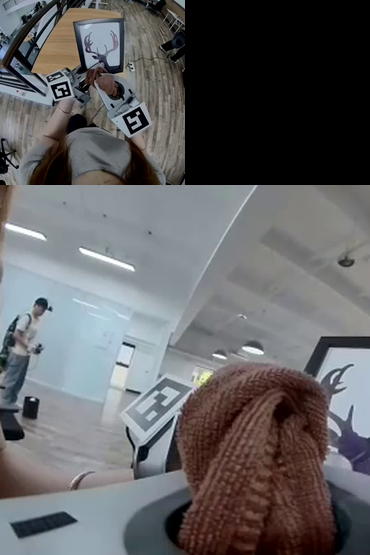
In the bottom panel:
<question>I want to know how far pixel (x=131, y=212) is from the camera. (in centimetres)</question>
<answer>approximately 396.5cm</answer>
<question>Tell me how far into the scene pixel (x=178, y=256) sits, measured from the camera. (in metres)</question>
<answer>approximately 4.889m</answer>
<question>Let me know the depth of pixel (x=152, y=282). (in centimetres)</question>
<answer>approximately 656.1cm</answer>
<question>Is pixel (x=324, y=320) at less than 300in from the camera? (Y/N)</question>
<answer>Y</answer>
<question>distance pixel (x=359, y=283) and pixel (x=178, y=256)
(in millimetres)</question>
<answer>approximately 4262mm</answer>
